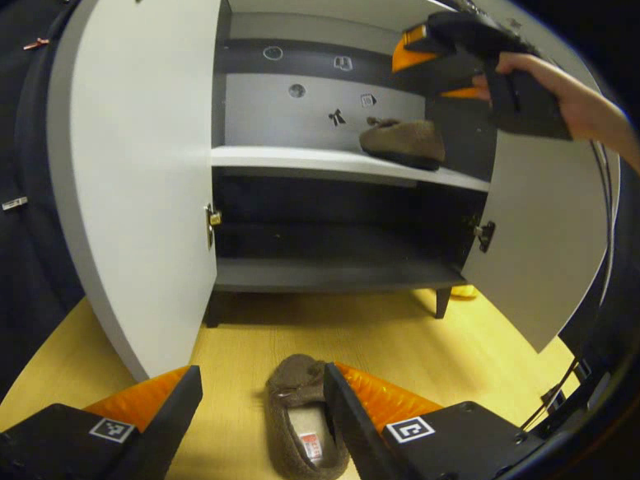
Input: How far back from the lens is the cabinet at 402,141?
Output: roughly 37.3 cm
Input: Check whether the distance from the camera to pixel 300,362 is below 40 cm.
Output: yes
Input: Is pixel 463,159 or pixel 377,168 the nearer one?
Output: pixel 377,168
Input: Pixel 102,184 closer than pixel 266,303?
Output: yes
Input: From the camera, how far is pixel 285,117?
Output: roughly 53.6 cm
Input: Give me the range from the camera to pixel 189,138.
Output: roughly 21.0 cm
